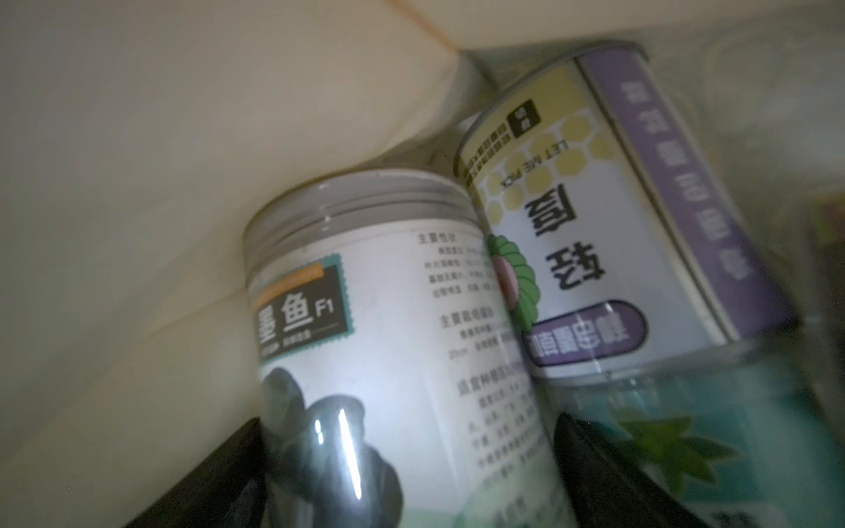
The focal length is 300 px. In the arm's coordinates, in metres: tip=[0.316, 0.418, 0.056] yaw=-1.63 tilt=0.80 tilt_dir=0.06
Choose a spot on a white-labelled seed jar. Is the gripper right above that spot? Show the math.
White-labelled seed jar: at (388, 343)
Spot straight below the gripper: (415, 431)
Gap right in the picture ≈ -0.002 m
Gap up in the picture ≈ 0.023 m
Picture right, in the arm's axes = (cos(yaw), sin(yaw)) = (cos(-1.63), sin(-1.63)) = (-0.059, -0.998)
Picture up, in the arm's axes = (-sin(yaw), cos(yaw)) = (0.998, -0.059)
Move = gap right × picture right + gap up × picture up = -0.002 × (-0.059, -0.998) + 0.023 × (0.998, -0.059) = (0.023, 0.001) m
Goal = tip + move = (0.316, 0.418) + (0.023, 0.001) = (0.339, 0.419) m
Length of the move = √(0.023² + 0.001²) = 0.023 m
Lined up (within 0.02 m)? 0.023 ≥ 0.02, so no
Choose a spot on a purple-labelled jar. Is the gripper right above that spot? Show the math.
Purple-labelled jar: at (594, 229)
Spot straight below the gripper: (415, 431)
Gap right in the picture ≈ 0.052 m
Gap up in the picture ≈ 0.051 m
Picture right, in the arm's axes = (cos(yaw), sin(yaw)) = (cos(-1.63), sin(-1.63)) = (-0.059, -0.998)
Picture up, in the arm's axes = (-sin(yaw), cos(yaw)) = (0.998, -0.059)
Move = gap right × picture right + gap up × picture up = 0.052 × (-0.059, -0.998) + 0.051 × (0.998, -0.059) = (0.048, -0.055) m
Goal = tip + move = (0.316, 0.418) + (0.048, -0.055) = (0.364, 0.363) m
Length of the move = √(0.048² + (-0.055)²) = 0.073 m
Lined up (within 0.02 m)? 0.073 ≥ 0.02, so no
